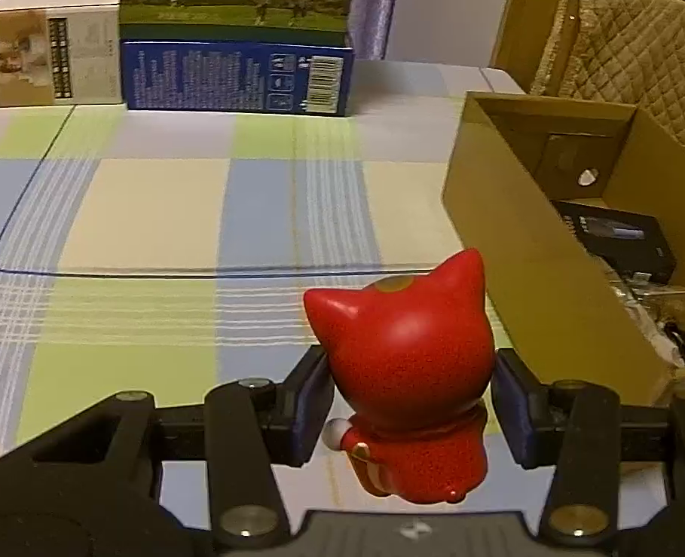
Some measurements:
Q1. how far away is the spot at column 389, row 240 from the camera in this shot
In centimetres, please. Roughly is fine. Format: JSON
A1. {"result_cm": 51}

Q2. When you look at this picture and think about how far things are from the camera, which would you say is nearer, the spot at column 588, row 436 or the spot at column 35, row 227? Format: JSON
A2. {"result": "spot at column 588, row 436"}

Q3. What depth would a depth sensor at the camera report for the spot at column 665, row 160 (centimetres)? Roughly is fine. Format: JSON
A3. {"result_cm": 48}

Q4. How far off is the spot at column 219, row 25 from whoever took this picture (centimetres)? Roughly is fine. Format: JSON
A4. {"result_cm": 57}

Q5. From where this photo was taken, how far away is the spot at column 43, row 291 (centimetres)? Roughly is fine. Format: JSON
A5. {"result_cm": 42}

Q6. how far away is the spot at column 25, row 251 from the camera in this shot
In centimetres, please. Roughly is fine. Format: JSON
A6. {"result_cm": 45}

